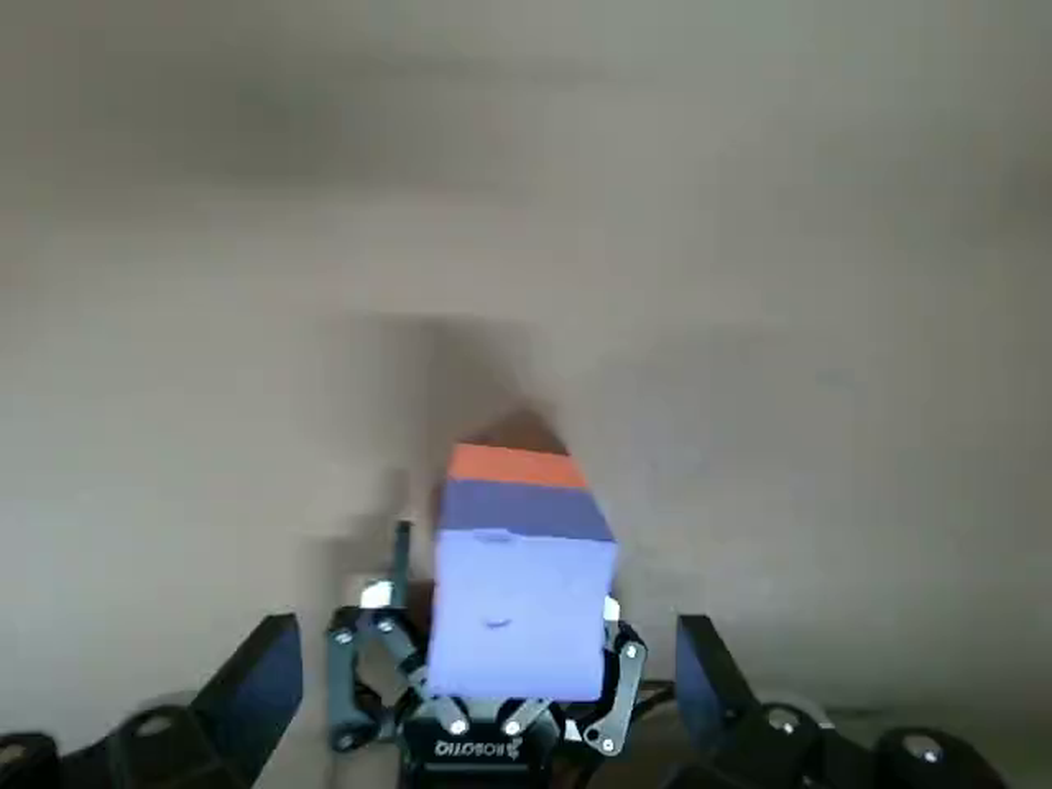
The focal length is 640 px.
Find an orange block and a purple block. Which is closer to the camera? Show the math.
Orange block: pixel (487, 464), depth ≈ 28.1 cm
Purple block: pixel (528, 551), depth ≈ 19.8 cm
Comparison: 19.8 < 28.1
Closer: purple block
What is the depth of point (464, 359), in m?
0.312
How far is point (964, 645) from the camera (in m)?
0.361
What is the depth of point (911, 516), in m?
0.346
